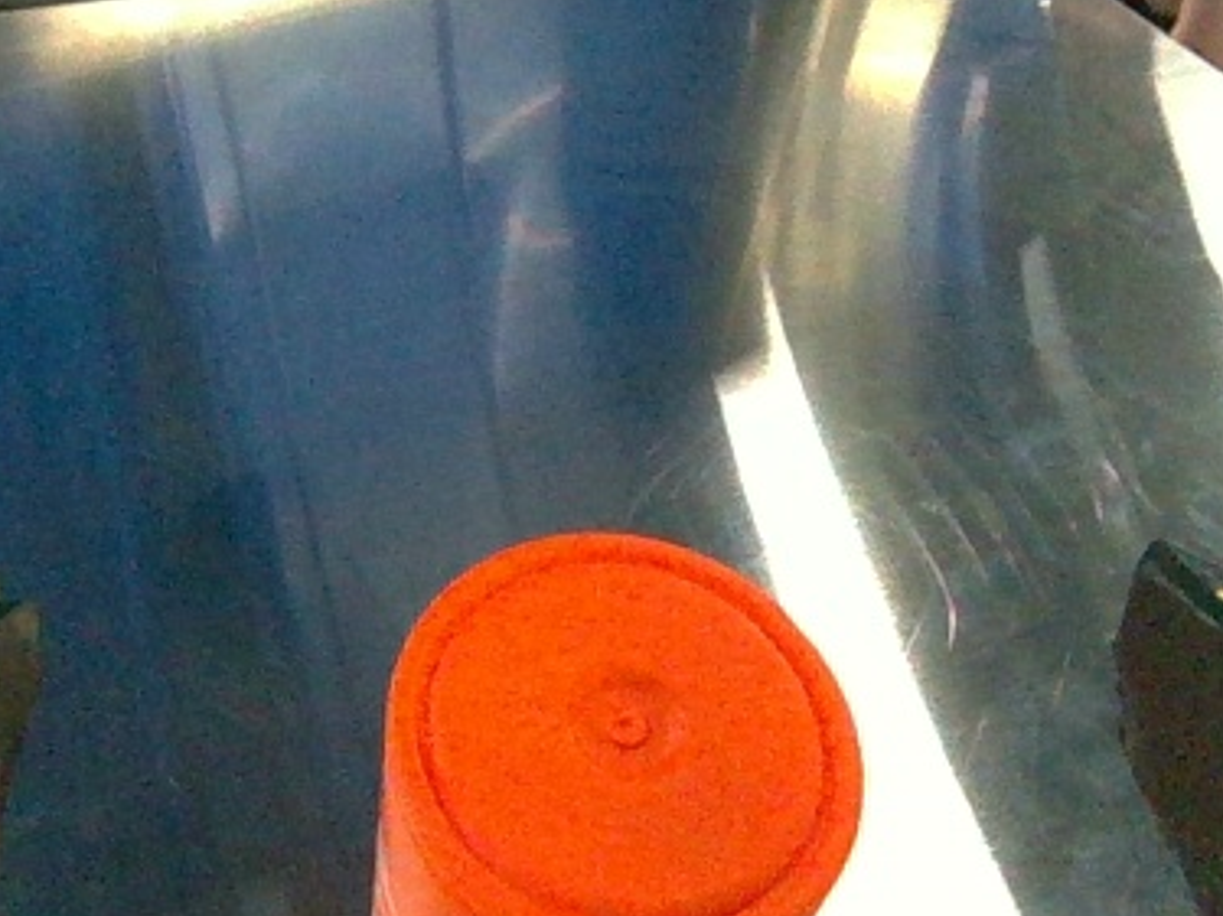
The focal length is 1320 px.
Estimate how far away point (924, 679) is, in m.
0.245
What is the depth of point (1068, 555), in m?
0.272
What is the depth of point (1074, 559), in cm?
27.1
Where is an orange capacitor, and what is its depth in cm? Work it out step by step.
Location: (618, 744)
Endpoints: (386, 787), (854, 818)
Size in the image = √((854 - 386)² + (818 - 787)²) = 469 px
Actual size ≈ 3.9 cm
Distance from the camera = focal length · actual size / size in the image = 1320 · 3.9 / 469 = 11.0 cm
